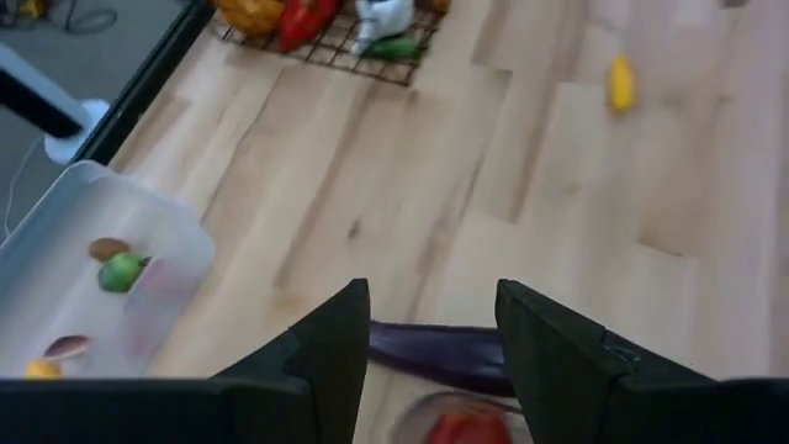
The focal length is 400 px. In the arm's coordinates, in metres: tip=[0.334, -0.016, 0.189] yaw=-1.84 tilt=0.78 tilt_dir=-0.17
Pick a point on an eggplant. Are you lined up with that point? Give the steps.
Eggplant: at (445, 352)
Where the gripper would land if lowered vertically: (441, 360)
Gap right in the picture: about 0.003 m
Gap up in the picture: about 0.005 m
Picture right, in the arm's axes = (cos(yaw), sin(yaw)) = (cos(-1.84), sin(-1.84)) = (-0.266, -0.964)
Picture up, in the arm's axes = (-sin(yaw), cos(yaw)) = (0.964, -0.266)
Move = gap right * picture right + gap up * picture up = 0.003 * (-0.266, -0.964) + 0.005 * (0.964, -0.266) = (0.004, -0.004) m
Goal = tip + move = (0.334, -0.016) + (0.004, -0.004) = (0.338, -0.020) m
Distance to move = sqrt(0.004^2 + (-0.004)^2) = 0.006 m
Lined up (within 0.02 m)? 0.006 < 0.02, so yes
